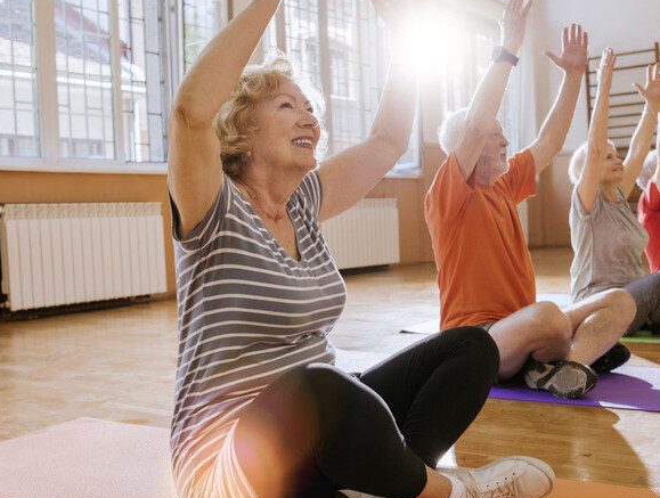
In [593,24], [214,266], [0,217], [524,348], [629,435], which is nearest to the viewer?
[214,266]

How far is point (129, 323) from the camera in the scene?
431 centimetres

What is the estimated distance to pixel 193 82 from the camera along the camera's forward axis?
1.06 meters

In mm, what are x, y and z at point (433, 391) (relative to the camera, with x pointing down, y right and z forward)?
(243, 177, 1372)

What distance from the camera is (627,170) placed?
3.30 meters

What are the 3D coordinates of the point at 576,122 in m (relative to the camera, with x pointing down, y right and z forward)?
(-1.41, 2.75, 8.93)

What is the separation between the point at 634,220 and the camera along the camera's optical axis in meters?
3.07

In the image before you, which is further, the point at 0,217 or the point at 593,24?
the point at 593,24

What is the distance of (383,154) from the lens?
161cm

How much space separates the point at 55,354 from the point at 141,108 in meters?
2.32

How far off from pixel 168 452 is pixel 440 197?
0.97 m

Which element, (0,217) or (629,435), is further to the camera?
(0,217)

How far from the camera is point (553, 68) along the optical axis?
30.1 ft

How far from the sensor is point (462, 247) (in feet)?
7.24

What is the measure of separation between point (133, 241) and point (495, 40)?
5.27 m

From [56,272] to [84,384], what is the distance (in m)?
2.08

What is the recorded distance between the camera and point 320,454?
43.8 inches

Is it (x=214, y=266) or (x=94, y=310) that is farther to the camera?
(x=94, y=310)

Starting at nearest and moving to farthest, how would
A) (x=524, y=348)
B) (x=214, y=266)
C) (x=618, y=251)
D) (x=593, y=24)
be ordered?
1. (x=214, y=266)
2. (x=524, y=348)
3. (x=618, y=251)
4. (x=593, y=24)

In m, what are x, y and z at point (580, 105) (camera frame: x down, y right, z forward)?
(-1.58, 2.76, 8.81)

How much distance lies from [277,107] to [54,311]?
384 cm

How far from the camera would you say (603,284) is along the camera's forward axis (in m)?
3.08

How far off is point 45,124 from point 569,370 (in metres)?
3.52
